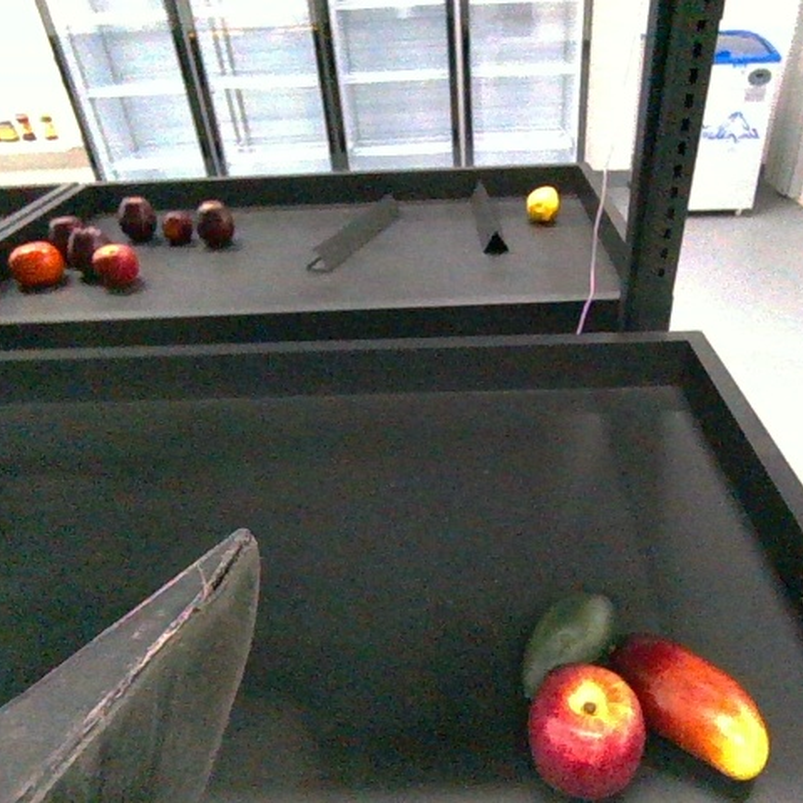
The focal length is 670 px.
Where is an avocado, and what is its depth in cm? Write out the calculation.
Location: (569, 639)
Edges: (522, 662), (615, 608)
Size in pixels = sqrt((615 - 522)^2 + (662 - 608)^2) = 108 px
Physical size ≈ 8.7 cm
Depth = focal length * physical size / size in pixels = 670 * 8.7 / 108 = 54.0 cm
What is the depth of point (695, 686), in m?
0.47
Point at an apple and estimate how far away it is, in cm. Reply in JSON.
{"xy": [586, 730], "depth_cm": 43.1}
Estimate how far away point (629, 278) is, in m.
0.87
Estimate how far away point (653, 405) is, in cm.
86.4
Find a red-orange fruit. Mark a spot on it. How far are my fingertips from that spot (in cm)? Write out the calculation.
Where the fingertips would meet: pixel (529, 559), depth ≈ 10.0 cm
Red-orange fruit: pixel (695, 705), depth ≈ 46.1 cm
Ahead = object depth - fingertip depth = 46.1 - 10.0 = 36.1 cm
Right of the fingertips ≈ 14.4 cm
Down from the fingertips ≈ 18.4 cm
Total distance = sqrt(ahead^2 + right^2 + down^2) = sqrt(36.1^2 + 14.4^2 + 18.4^2) = 43.0 cm
